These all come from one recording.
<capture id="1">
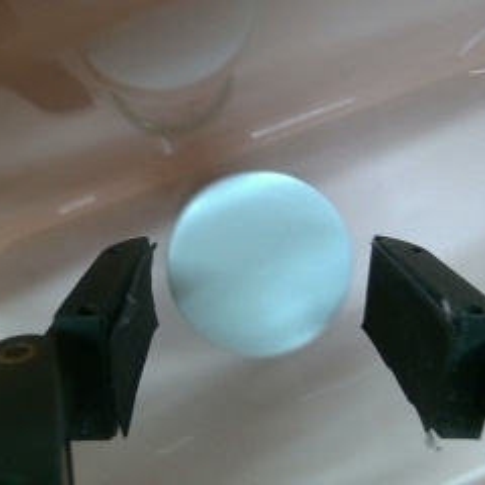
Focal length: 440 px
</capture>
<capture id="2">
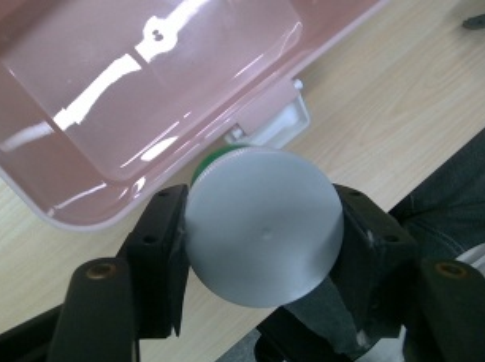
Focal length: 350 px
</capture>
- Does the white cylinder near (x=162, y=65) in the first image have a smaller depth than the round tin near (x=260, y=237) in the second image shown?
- No
